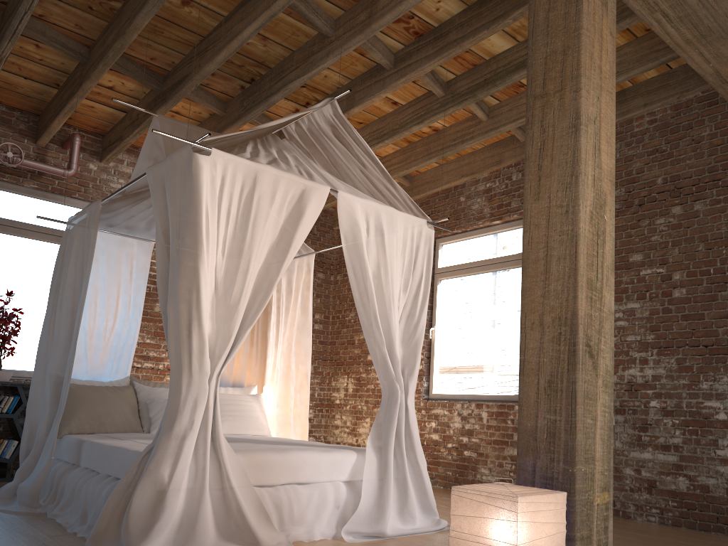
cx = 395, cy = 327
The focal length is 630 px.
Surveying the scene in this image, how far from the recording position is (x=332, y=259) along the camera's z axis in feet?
27.0

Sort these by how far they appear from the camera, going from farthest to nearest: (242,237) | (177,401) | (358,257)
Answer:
(358,257) → (242,237) → (177,401)

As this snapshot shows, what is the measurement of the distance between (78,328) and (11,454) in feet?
6.64

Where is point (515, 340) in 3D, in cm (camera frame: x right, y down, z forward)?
(116, 13, 606)

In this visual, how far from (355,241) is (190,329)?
48.0 inches

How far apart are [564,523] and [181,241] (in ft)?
7.55

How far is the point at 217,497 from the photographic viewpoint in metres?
3.22

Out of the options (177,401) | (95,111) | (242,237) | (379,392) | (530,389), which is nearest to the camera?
(530,389)

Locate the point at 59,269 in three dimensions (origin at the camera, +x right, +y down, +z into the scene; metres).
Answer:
(-2.49, -0.43, 4.64)

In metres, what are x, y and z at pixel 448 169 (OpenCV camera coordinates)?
(0.58, -1.71, 6.81)

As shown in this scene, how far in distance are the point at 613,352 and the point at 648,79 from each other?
355 centimetres

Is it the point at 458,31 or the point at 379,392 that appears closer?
the point at 458,31

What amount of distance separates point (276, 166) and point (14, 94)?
3.51 m

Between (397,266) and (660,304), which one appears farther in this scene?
(660,304)

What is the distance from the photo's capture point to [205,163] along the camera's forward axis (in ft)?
10.7

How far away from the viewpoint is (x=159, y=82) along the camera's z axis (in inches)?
207

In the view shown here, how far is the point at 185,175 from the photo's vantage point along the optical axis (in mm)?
3316

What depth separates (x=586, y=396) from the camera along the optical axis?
2.49 meters

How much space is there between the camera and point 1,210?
5.78 m

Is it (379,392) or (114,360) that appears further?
(379,392)

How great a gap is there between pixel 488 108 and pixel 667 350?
2632 mm

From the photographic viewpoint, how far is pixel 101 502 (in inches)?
136

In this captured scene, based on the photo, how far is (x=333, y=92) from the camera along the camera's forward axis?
17.9 ft
